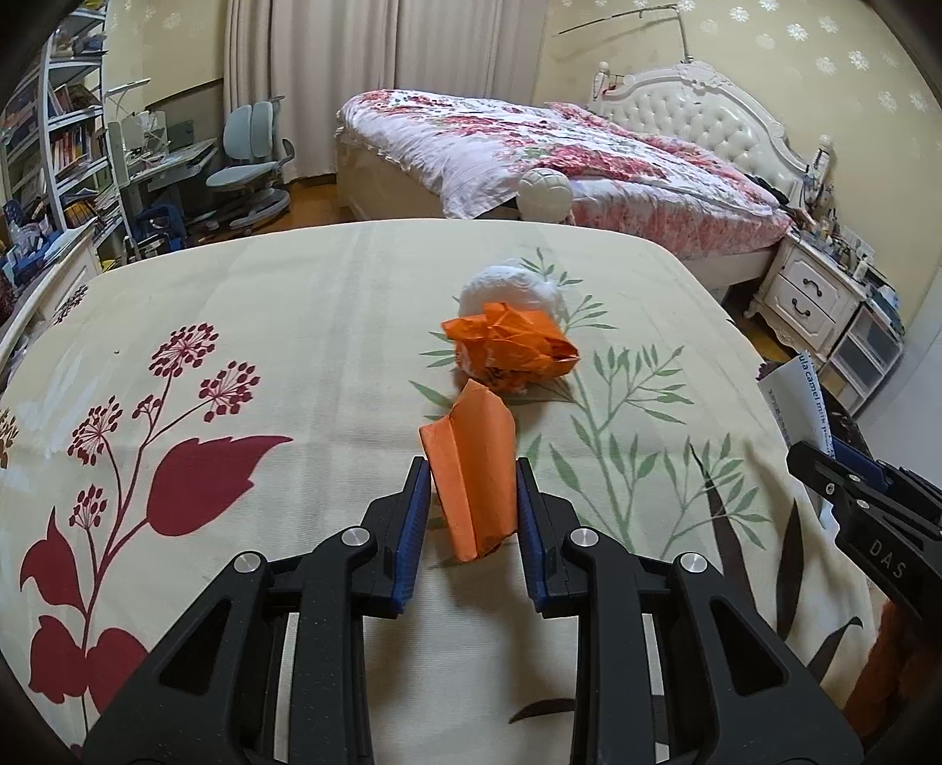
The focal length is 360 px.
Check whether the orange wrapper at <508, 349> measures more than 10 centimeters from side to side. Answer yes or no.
no
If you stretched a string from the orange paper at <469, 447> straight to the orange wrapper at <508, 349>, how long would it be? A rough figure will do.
Estimated: 6 centimeters.
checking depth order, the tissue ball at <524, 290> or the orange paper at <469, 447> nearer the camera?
It's the orange paper.
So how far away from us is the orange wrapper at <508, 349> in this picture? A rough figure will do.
15 centimeters.
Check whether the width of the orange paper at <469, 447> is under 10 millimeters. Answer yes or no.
no
